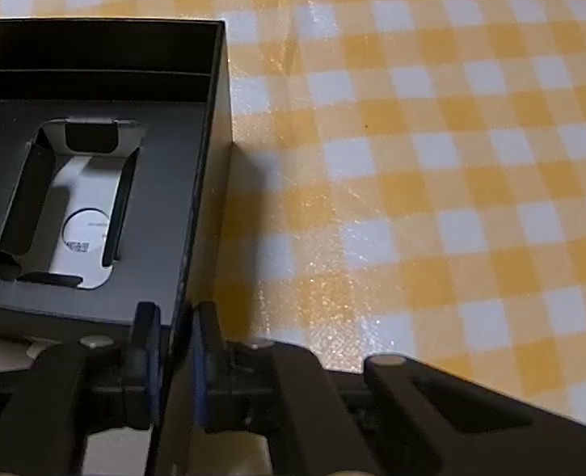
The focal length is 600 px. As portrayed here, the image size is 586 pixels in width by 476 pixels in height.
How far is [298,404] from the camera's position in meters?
0.079

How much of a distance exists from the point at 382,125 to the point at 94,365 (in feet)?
0.629

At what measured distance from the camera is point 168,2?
0.919 ft

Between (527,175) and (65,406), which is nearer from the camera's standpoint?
(65,406)

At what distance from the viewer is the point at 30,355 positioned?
19.5cm

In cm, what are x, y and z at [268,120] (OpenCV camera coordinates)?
(-1.0, -5.0, 25.3)

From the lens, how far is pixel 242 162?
0.243 m

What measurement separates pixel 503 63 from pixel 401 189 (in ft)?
0.310

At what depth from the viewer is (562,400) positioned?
0.679ft

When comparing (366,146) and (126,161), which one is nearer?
(126,161)

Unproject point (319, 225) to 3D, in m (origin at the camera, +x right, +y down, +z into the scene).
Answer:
(0.010, -0.005, 0.233)

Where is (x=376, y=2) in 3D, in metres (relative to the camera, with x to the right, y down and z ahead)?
(0.045, -0.117, 0.286)

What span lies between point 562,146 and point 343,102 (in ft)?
0.347

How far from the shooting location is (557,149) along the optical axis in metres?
0.257

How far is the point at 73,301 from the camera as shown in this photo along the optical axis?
18.4cm

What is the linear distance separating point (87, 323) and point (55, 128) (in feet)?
0.317

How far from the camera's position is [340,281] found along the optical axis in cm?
22.3

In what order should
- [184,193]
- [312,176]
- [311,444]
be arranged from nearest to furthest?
[311,444] < [184,193] < [312,176]

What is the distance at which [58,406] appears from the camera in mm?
71

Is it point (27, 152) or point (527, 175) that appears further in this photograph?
point (527, 175)

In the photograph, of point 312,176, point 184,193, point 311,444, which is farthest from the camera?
point 312,176

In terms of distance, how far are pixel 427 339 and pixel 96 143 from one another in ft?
0.479

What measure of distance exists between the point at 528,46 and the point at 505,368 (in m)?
0.164
